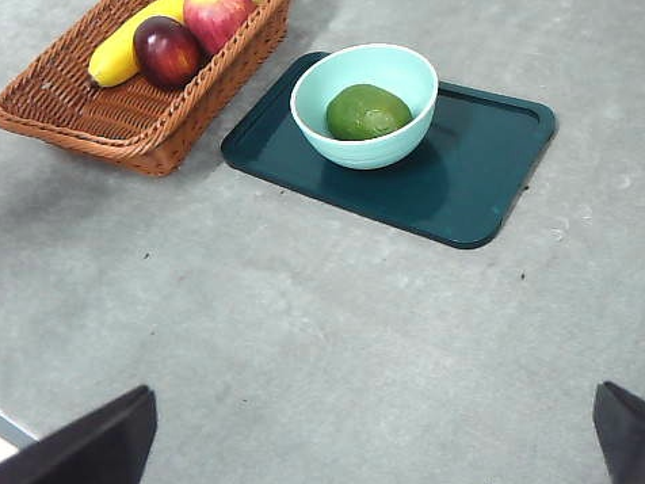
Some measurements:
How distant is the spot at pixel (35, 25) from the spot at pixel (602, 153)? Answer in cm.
67.3 centimetres
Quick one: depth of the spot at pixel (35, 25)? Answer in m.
0.782 metres
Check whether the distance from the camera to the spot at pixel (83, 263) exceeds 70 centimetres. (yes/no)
no
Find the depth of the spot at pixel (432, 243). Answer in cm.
46.1 centimetres
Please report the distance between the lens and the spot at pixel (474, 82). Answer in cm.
56.0 centimetres
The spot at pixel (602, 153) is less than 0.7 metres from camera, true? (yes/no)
yes
